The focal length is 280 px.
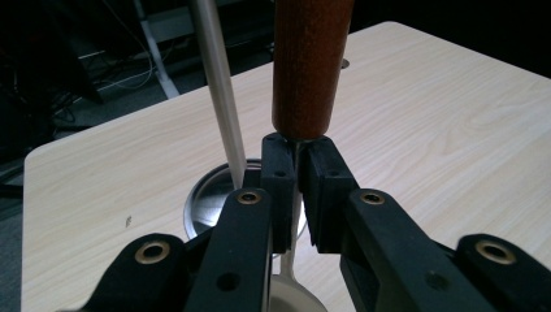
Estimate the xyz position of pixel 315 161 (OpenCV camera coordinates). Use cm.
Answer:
(1.2, 0.2, 8.7)

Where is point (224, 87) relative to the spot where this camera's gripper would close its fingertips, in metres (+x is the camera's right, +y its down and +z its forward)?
(-0.047, -0.051, 0.092)

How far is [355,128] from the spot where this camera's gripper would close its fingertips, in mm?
334

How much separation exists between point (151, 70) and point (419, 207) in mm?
1777

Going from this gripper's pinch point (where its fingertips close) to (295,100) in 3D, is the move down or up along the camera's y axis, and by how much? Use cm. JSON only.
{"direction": "up", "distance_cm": 1.9}

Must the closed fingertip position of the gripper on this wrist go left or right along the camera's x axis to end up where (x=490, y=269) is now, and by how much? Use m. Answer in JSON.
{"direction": "right", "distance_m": 0.032}

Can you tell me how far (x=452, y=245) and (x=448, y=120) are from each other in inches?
8.44

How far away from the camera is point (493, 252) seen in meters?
0.060

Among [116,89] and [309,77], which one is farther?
[116,89]

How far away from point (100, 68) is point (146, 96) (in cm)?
49.9

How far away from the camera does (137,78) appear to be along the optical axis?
66.92 inches

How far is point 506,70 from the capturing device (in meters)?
0.516

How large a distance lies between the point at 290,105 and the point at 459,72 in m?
0.561

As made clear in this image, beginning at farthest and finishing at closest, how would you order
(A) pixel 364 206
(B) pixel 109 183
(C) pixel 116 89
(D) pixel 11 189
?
1. (C) pixel 116 89
2. (D) pixel 11 189
3. (B) pixel 109 183
4. (A) pixel 364 206

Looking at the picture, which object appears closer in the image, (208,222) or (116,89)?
(208,222)

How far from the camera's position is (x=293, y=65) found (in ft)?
0.270

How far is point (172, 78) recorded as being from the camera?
1672 mm

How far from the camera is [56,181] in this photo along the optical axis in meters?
0.381

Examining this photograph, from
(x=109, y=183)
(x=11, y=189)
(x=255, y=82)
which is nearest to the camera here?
(x=109, y=183)

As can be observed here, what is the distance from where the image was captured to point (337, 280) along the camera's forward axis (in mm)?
274

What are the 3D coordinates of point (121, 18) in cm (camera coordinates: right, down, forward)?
(-89.8, -80.0, 163.0)

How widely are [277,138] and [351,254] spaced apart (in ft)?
0.150

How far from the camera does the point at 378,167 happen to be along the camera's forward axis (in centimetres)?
37.0

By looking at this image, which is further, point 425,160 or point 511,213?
point 425,160

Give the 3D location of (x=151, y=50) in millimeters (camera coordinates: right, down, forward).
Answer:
(-649, -554, 1464)

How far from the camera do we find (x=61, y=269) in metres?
0.296
